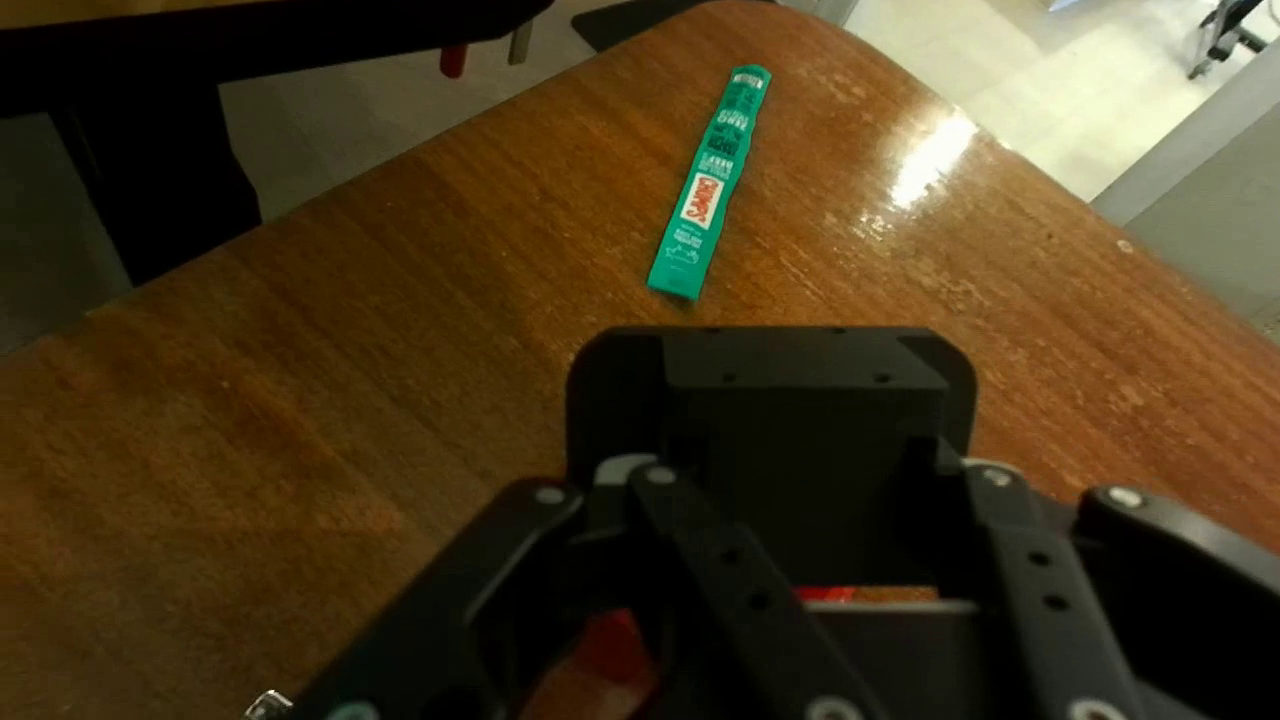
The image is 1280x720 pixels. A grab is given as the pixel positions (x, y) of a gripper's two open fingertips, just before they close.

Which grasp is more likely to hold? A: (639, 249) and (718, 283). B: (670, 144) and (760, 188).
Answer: B

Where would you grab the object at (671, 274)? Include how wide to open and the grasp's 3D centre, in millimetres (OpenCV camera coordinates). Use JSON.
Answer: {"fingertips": [[681, 150], [750, 182]], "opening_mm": 55, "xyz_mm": [51, -141, 527]}

